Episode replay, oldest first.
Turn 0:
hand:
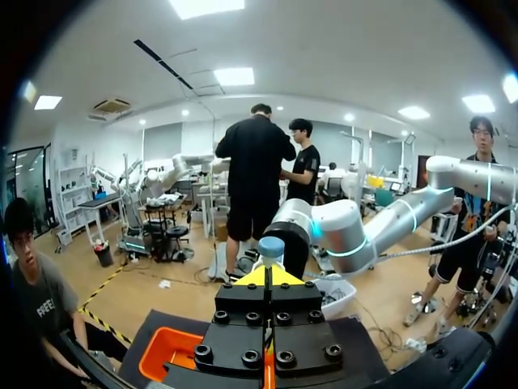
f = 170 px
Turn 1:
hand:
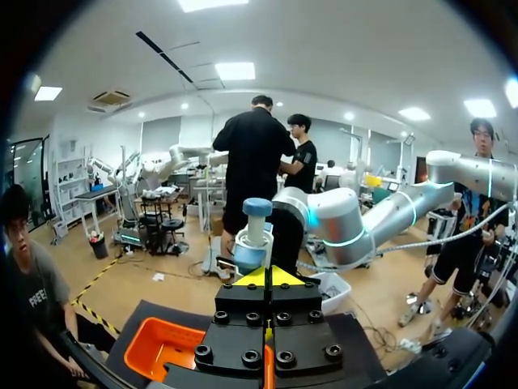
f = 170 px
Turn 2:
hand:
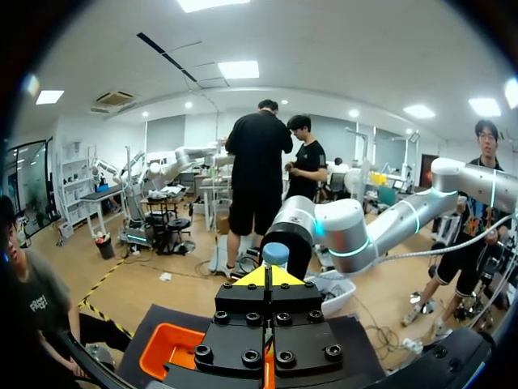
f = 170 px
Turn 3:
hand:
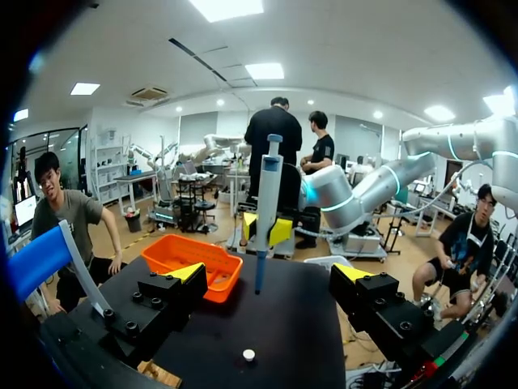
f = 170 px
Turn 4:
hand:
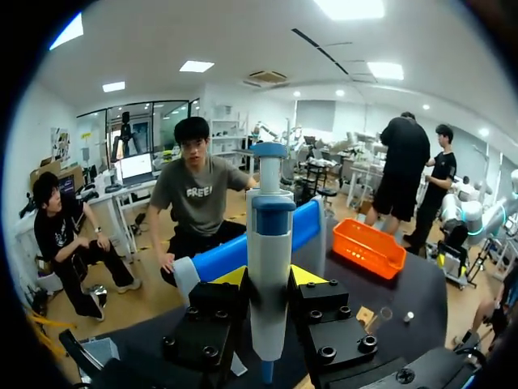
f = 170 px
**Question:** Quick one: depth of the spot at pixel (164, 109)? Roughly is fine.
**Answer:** 4.1 m

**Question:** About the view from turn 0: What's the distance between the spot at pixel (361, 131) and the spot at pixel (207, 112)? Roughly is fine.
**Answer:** 4.8 m

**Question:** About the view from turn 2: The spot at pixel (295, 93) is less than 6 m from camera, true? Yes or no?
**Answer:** yes

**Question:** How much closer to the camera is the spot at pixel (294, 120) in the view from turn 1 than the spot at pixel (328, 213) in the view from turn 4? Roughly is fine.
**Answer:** 1.2 m

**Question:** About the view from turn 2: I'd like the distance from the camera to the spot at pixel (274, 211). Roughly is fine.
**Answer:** 1.4 m

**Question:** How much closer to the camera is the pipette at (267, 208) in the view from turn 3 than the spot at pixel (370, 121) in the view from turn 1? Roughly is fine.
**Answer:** 3.5 m

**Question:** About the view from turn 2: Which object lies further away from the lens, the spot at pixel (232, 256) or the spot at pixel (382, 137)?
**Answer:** the spot at pixel (382, 137)

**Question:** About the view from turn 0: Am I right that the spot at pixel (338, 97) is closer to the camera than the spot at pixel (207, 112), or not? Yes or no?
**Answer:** yes

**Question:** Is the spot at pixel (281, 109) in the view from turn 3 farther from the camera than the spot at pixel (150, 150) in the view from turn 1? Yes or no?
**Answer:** no

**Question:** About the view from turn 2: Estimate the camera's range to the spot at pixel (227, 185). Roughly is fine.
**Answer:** 2.5 m

